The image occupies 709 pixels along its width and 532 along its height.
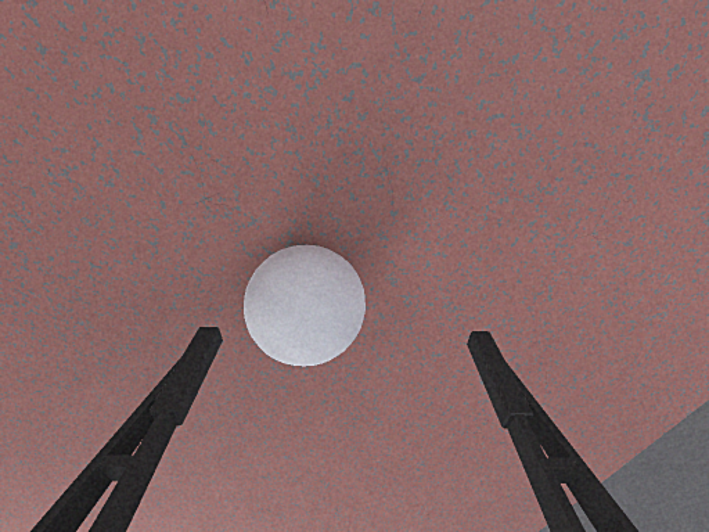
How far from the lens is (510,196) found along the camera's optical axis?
0.497 ft

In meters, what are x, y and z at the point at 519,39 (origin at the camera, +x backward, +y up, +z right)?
(-0.116, 0.089, 0.065)

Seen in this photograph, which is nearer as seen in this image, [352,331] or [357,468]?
[352,331]

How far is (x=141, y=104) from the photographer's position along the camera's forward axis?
0.418 ft

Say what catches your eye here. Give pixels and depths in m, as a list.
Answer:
- ball [303, 305]: 0.121 m

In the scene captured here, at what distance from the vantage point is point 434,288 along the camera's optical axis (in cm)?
18.4

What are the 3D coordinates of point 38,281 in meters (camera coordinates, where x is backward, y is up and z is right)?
(-0.178, -0.010, -0.192)

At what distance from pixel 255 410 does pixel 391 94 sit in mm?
259

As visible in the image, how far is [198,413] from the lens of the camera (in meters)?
0.257

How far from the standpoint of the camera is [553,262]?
17.4 centimetres

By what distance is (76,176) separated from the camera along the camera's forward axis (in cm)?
14.4

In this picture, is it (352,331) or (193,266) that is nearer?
(352,331)

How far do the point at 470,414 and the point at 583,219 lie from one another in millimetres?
190

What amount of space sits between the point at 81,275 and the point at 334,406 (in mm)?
202

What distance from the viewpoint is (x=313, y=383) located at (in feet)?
0.772

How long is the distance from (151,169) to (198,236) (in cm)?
3.8

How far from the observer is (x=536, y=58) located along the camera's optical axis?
120mm

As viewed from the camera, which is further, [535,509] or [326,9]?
[535,509]
